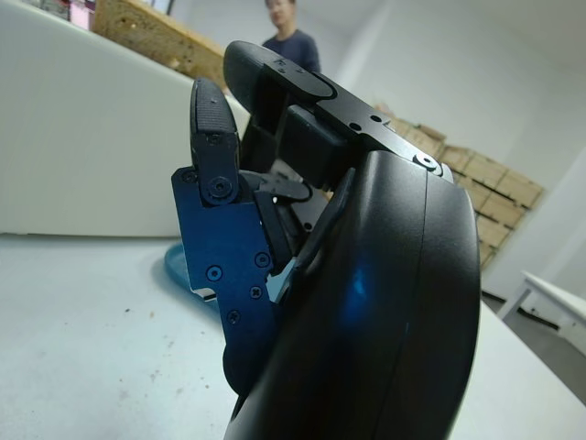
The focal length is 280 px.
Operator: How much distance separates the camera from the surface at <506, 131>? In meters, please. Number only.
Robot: 3.04
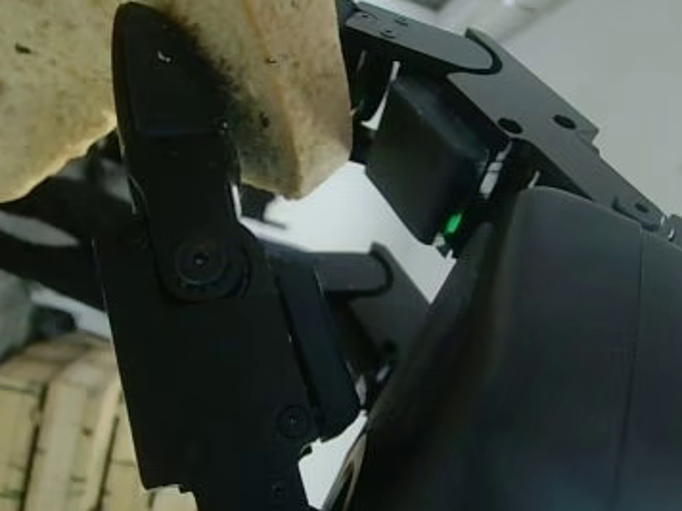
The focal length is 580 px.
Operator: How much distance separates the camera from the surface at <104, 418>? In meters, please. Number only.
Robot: 2.82
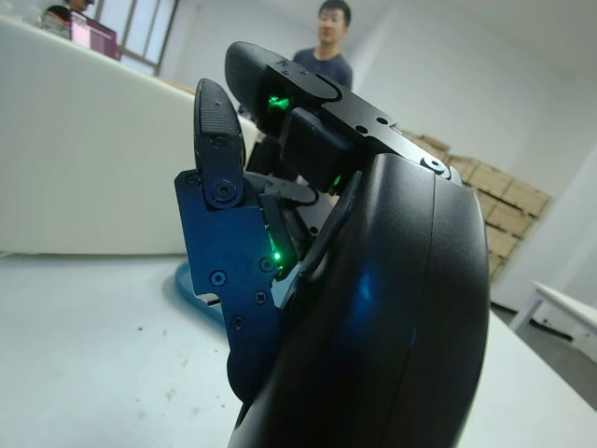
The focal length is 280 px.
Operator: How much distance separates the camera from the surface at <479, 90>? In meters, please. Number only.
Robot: 3.03
